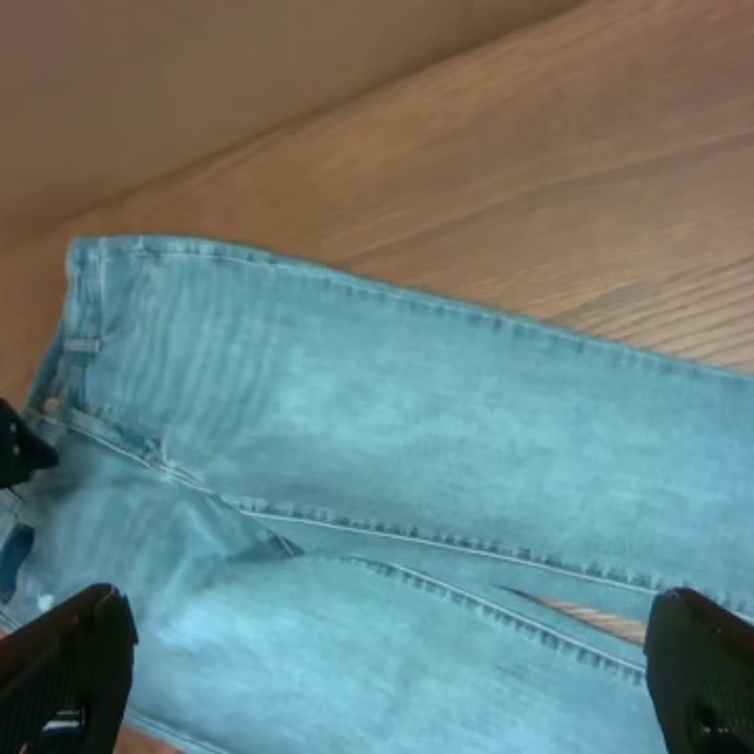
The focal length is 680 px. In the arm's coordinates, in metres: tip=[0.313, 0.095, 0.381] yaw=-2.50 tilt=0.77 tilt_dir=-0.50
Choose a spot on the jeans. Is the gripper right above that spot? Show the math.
Jeans: pixel (373, 461)
Going straight down, the gripper lands at: (618, 569)
Offset right in the picture ≈ -0.178 m
Offset up in the picture ≈ 0.081 m
Picture right, in the arm's axes = (cos(yaw), sin(yaw)) = (cos(-2.50), sin(-2.50)) = (-0.801, -0.598)
Picture up, in the arm's axes = (-sin(yaw), cos(yaw)) = (0.598, -0.801)
Move = offset right * picture right + offset up * picture up = -0.178 * (-0.801, -0.598) + 0.081 * (0.598, -0.801) = (0.191, 0.042) m
New position = tip + move = (0.313, 0.095) + (0.191, 0.042) = (0.504, 0.137) m
Length of the move = sqrt(0.191^2 + 0.042^2) = 0.196 m
Lined up (within 0.02 m)? 0.196 >= 0.02, so no
